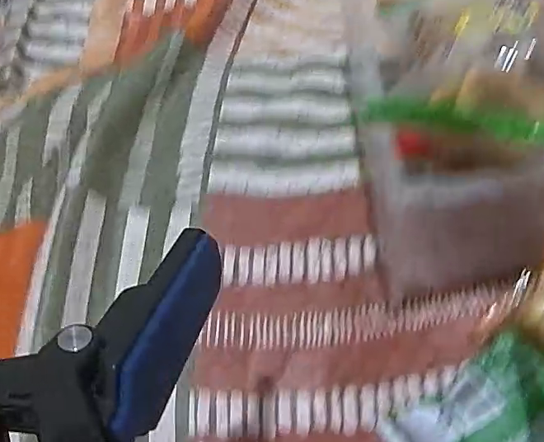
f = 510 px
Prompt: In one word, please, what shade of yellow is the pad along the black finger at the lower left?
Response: Blue

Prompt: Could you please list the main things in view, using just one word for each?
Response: Gripper, cloth, container, packet

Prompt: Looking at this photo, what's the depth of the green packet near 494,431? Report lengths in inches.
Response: approximately 5.7 in

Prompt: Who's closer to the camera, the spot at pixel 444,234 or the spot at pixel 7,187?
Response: the spot at pixel 444,234

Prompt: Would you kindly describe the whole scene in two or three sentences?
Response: A black gripper finger reaches in from the lower left over a patterned cloth with stripes in green, white, orange and reddish brown. On the right is a blurry greyish container or bag with a bright green strip across it and something red inside. A green and white packet is partly visible in the lower right corner.

